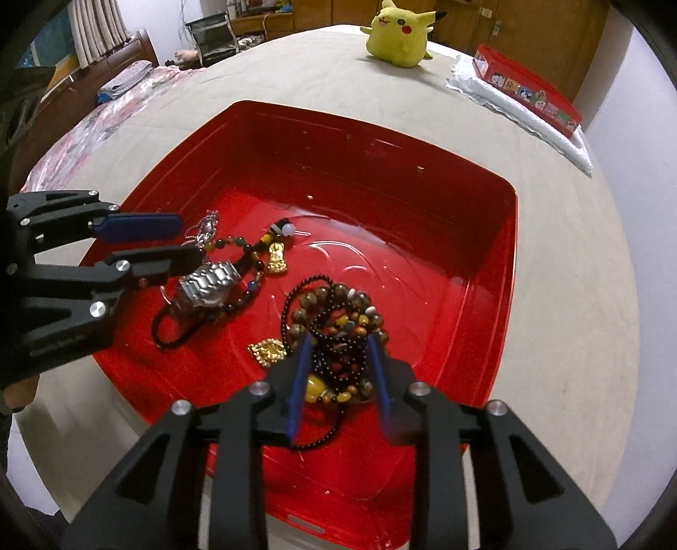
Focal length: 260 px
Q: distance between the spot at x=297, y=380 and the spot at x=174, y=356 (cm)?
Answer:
13.0 cm
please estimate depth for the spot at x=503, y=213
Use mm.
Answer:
154 mm
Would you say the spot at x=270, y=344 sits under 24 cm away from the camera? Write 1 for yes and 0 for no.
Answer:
1
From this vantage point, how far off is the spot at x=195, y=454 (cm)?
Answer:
5.3 cm
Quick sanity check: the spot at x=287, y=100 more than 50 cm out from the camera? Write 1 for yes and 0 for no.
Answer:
0
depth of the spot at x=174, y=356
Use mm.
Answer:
157 mm
